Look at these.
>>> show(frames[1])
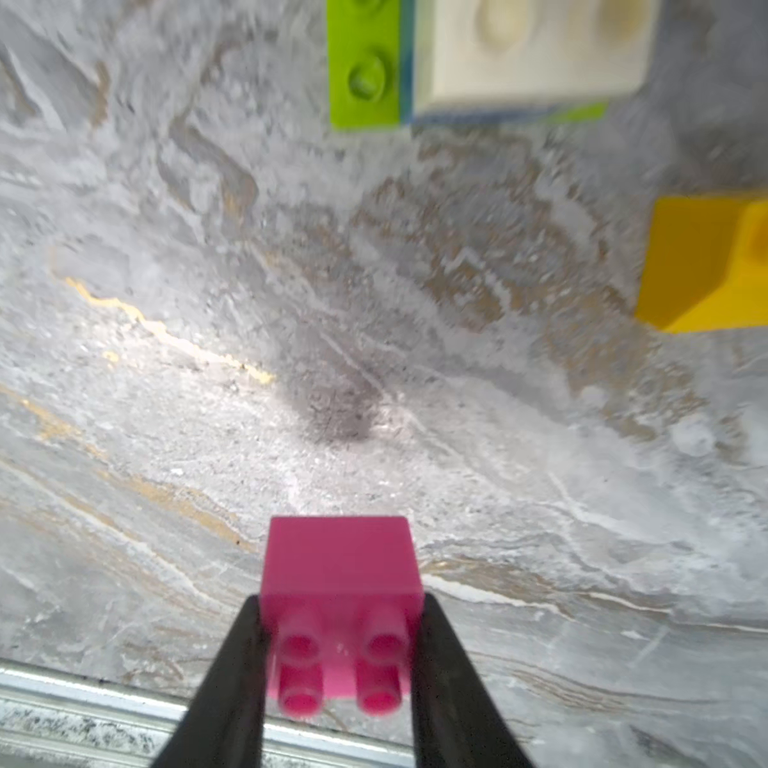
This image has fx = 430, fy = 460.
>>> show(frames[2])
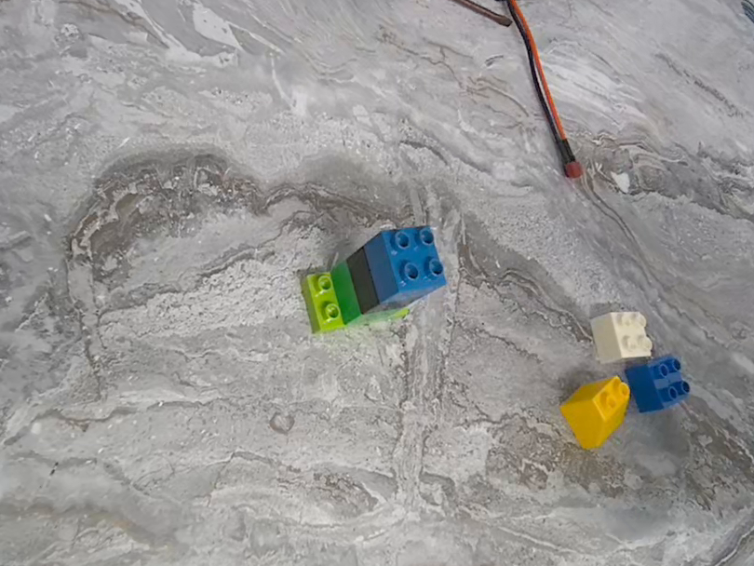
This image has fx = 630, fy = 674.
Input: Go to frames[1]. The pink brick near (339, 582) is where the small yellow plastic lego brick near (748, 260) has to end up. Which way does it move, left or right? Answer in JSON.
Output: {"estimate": "left"}
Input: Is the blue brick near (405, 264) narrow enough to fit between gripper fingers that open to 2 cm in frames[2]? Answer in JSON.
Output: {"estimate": false}
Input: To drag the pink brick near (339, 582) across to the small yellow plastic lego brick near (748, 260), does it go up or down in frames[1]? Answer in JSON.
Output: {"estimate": "up"}
